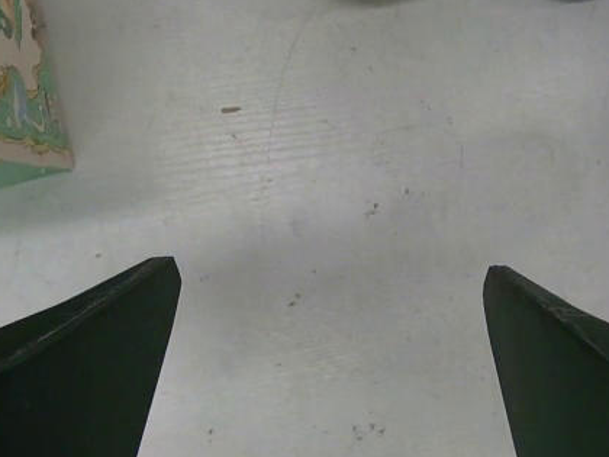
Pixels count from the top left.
Query: So how far is the surface at column 289, row 318 from the surface at column 26, row 231?
Result: 172 millimetres
Query: How far back from the surface at column 18, row 418 is the surface at column 289, row 318 along the optical axis?
Result: 296 millimetres
Query: How far does the camera sit from the surface at column 26, row 231?
Result: 364 millimetres
Query: Compute the depth of the surface at column 476, row 409 in camera coordinates.
Result: 396 millimetres
Query: Give the depth of the surface at column 572, row 203 relative to the camera.
Result: 393 millimetres
Query: Work out how far the surface at column 334, row 433 is from the camera's viewpoint.
Result: 388 millimetres
Query: For the log: distance between the surface at column 476, row 409 and the surface at column 572, row 203?
Result: 161 millimetres
Query: Could you work out the distance between the surface at column 18, row 418 and the surface at column 41, row 102?
Result: 274 millimetres
